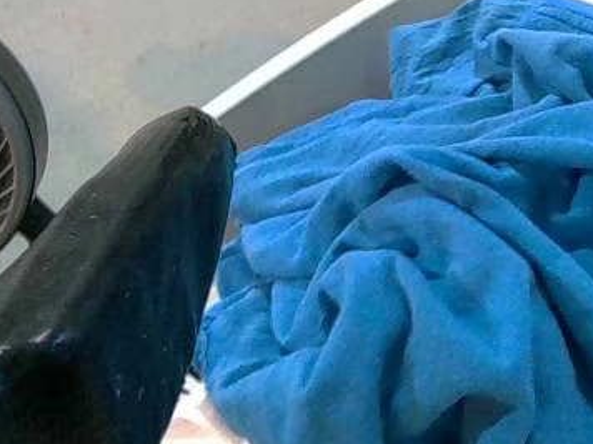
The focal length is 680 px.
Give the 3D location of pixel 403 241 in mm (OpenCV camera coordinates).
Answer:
(32, 6, 196)

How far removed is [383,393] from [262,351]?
5.4 centimetres

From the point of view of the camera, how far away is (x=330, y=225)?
219 millimetres

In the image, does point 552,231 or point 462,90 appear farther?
point 462,90

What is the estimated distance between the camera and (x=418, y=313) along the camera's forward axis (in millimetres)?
169

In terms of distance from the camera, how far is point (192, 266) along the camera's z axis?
0.088 metres

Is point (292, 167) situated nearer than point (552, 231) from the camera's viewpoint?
No

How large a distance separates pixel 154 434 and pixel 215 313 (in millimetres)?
166

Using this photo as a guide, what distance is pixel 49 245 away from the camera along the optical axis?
7.1 cm

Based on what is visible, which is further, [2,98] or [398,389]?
[2,98]

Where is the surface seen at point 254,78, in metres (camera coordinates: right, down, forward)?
(-0.028, -0.097, 0.451)

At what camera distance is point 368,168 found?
0.687 feet

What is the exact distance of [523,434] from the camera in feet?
0.516

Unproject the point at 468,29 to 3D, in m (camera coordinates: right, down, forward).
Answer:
(0.084, -0.094, 0.312)

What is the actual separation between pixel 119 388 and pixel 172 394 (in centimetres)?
1.5

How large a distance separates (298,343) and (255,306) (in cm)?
4.0

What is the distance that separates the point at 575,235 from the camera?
0.655 ft

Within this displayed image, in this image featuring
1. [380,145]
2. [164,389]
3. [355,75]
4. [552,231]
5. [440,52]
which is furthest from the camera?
[355,75]

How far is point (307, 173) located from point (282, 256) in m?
0.048

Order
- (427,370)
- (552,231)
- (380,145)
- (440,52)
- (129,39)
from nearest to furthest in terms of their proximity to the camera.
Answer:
(427,370)
(552,231)
(380,145)
(440,52)
(129,39)

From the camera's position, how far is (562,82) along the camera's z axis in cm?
22.8

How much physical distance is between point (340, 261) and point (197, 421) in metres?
0.119

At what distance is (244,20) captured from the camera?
1039 mm
